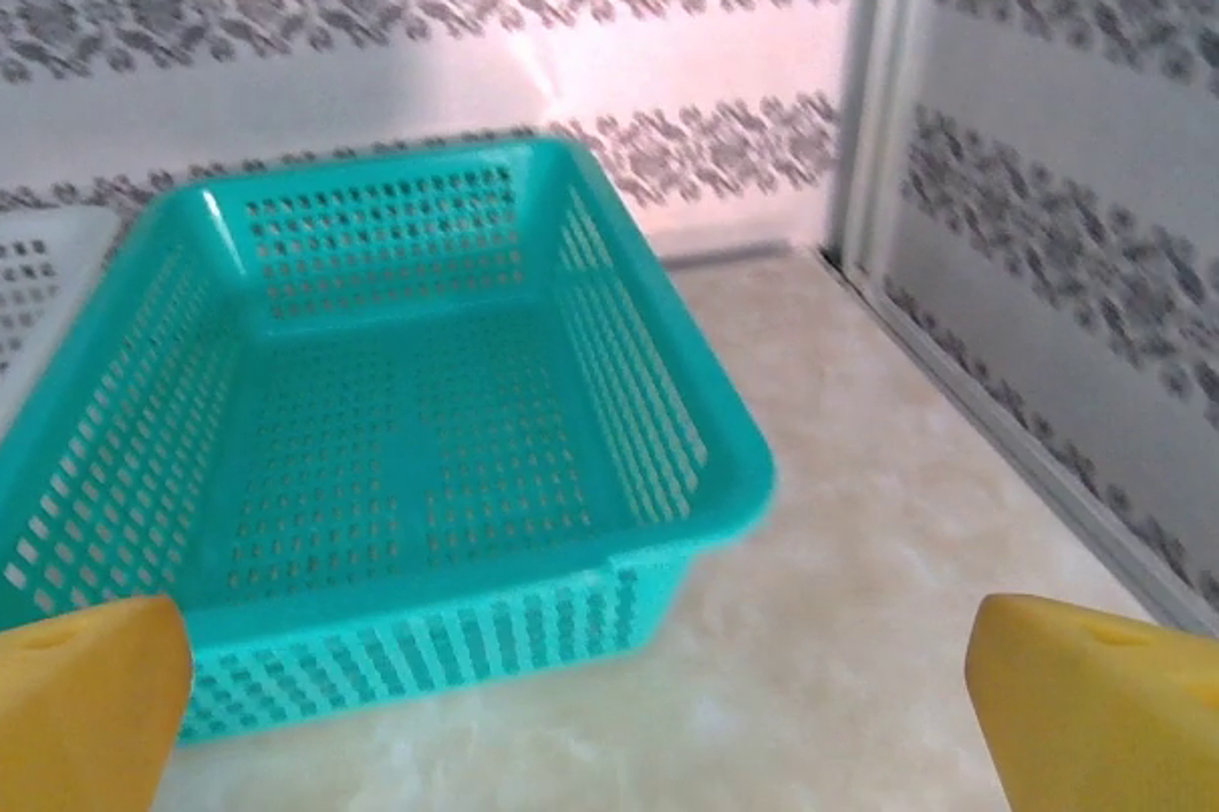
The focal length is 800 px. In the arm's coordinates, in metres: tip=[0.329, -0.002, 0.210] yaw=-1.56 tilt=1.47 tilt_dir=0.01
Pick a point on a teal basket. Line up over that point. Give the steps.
Teal basket: pixel (401, 414)
Spot straight below the gripper: below the picture
Gap right in the picture ≈ -0.108 m
Gap up in the picture ≈ 0.294 m
Picture right, in the arm's axes = (cos(yaw), sin(yaw)) = (cos(-1.56), sin(-1.56)) = (0.011, -1.000)
Picture up, in the arm's axes = (-sin(yaw), cos(yaw)) = (1.000, 0.011)
Move = gap right × picture right + gap up × picture up = -0.108 × (0.011, -1.000) + 0.294 × (1.000, 0.011) = (0.293, 0.111) m
Target = tip + move = (0.329, -0.002) + (0.293, 0.111) = (0.622, 0.109) m
Distance to move = √(0.293² + 0.111²) = 0.313 m
Lined up before moving (within 0.02 m)? 0.313 ≥ 0.02, so no
